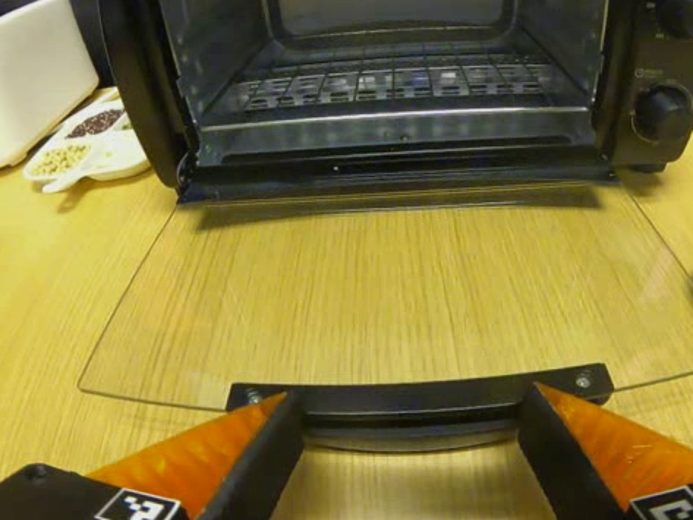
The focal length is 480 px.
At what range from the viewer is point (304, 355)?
207 mm

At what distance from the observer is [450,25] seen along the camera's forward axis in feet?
1.235

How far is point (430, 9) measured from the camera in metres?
0.385

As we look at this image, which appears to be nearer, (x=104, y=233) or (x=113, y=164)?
(x=104, y=233)

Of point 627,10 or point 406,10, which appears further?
point 406,10

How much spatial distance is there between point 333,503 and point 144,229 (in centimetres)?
22.2

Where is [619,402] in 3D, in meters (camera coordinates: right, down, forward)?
(0.110, 0.072, 0.164)

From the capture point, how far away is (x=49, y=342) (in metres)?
0.224

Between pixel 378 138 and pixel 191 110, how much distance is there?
116 millimetres

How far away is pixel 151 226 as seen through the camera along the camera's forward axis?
29.0cm

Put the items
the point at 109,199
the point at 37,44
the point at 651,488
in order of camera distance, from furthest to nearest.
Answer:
1. the point at 37,44
2. the point at 109,199
3. the point at 651,488

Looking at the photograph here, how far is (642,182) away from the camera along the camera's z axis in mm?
256

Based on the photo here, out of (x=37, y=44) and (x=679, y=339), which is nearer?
(x=679, y=339)

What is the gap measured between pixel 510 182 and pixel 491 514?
0.198m

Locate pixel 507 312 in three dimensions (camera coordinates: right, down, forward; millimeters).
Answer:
(74, 29, 207)

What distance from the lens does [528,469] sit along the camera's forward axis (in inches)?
5.96

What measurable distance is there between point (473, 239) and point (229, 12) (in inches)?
9.87

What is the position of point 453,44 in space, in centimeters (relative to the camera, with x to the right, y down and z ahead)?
(9.0, -21.4, 36.2)

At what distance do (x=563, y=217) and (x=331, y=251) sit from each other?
0.134m

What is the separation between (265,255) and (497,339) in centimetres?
13.3

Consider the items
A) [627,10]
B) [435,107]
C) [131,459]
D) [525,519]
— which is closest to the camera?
[131,459]

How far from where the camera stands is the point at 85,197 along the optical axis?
1.074 feet

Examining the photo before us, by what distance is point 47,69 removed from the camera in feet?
1.308
